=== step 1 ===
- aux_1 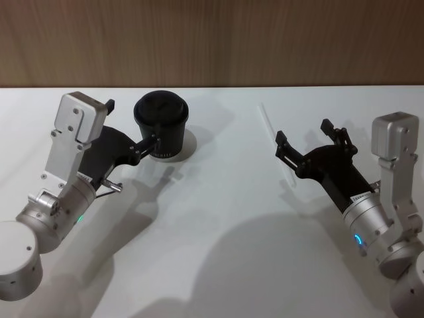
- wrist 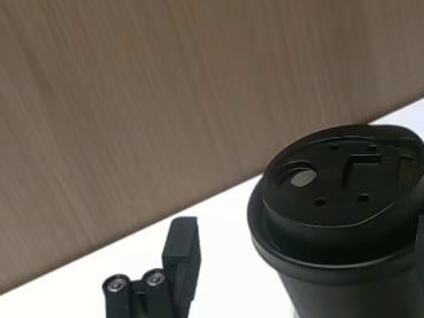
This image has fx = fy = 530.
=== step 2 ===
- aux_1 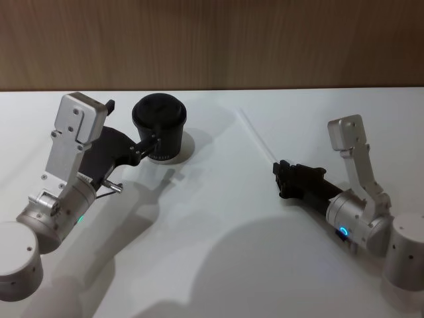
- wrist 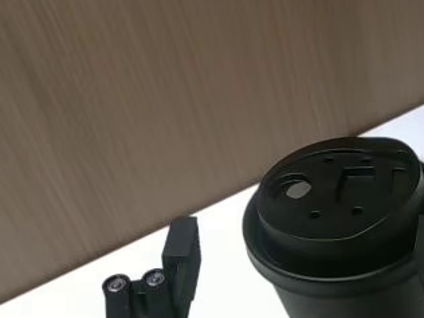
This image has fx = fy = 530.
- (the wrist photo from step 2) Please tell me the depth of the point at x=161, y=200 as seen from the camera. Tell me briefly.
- That's 40.4cm.
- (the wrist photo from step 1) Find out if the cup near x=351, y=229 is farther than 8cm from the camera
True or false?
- True.
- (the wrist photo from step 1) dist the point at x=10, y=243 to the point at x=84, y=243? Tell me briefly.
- Somewhere around 4.8cm.
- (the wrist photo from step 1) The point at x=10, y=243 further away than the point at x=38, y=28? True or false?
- True.
